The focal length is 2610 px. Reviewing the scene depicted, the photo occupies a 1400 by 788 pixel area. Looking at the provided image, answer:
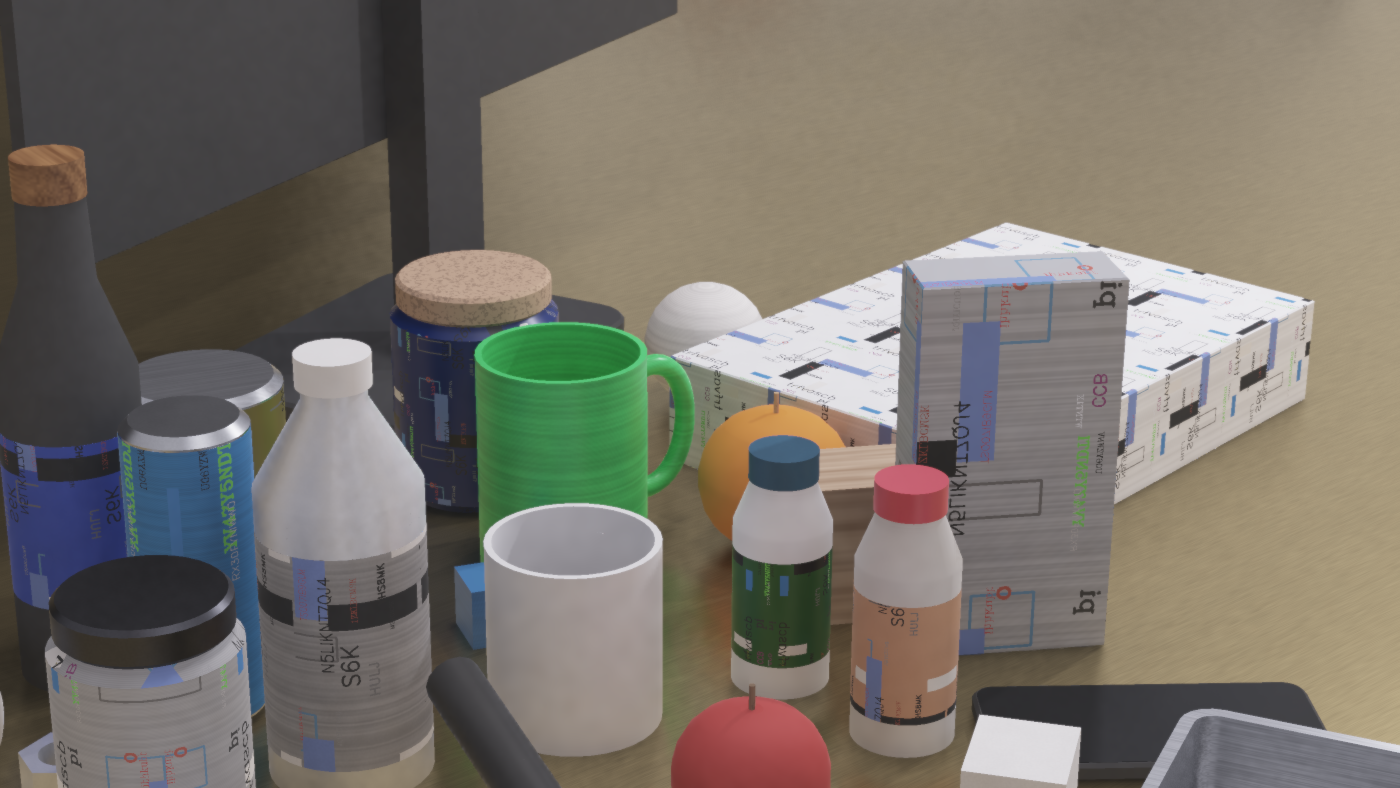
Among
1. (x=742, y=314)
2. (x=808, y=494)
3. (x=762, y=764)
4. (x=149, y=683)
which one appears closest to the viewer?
(x=149, y=683)

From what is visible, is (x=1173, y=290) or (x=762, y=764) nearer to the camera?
(x=762, y=764)

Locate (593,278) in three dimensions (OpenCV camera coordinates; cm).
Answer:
(-6.6, -7.2, 162.1)

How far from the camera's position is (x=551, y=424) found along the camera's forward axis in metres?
1.176

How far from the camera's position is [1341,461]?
53.50 inches

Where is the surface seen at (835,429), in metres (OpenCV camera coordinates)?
(0.066, 0.017, 1.271)

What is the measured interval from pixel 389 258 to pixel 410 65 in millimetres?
283

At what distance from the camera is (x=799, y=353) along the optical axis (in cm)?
133.7

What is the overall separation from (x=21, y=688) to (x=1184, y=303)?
65.0cm

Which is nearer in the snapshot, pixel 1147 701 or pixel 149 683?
pixel 149 683

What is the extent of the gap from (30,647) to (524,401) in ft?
0.787

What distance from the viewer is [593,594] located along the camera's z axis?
1043mm

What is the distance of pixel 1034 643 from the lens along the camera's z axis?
3.794 ft

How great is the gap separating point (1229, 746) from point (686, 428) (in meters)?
0.362

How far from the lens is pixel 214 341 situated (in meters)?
1.514

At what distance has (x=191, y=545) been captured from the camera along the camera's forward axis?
1048 millimetres

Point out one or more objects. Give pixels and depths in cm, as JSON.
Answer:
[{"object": "bottle", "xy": [906, 618], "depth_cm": 104.6}, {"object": "box", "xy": [1019, 434], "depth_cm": 111.7}]

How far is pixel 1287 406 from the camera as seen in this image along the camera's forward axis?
1.425m
